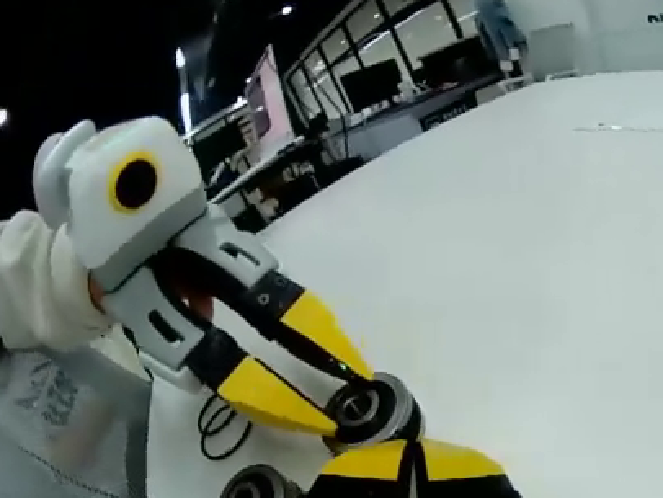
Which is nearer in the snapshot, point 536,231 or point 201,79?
point 536,231

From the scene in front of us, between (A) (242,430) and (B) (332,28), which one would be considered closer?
(A) (242,430)

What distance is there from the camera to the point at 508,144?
40.1 cm

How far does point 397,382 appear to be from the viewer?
129 millimetres

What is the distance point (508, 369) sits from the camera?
0.125m

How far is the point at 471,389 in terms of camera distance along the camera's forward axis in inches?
5.02

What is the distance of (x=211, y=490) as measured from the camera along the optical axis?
0.152 meters

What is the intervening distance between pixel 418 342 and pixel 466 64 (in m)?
2.600

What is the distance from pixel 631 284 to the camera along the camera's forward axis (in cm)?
11.7

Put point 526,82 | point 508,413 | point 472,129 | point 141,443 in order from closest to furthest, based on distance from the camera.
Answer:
1. point 508,413
2. point 141,443
3. point 472,129
4. point 526,82

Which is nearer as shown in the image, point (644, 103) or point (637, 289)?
point (637, 289)

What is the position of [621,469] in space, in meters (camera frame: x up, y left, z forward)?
(-0.068, -0.085, 0.061)

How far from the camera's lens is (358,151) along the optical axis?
2586 millimetres

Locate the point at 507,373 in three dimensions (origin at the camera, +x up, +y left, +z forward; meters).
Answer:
(-0.052, -0.072, 0.124)

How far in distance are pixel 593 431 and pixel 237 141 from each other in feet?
12.749

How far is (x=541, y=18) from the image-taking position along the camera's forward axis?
1.618m

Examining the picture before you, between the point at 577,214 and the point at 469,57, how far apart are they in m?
2.548

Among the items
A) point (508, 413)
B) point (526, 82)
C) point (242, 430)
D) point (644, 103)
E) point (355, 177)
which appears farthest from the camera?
point (526, 82)

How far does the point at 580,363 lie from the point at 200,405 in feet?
0.836

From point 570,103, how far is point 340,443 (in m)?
0.637

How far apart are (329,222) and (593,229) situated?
0.338 m

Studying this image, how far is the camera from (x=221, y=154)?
11.660 feet

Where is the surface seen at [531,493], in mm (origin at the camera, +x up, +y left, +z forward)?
(-78, -59, 75)
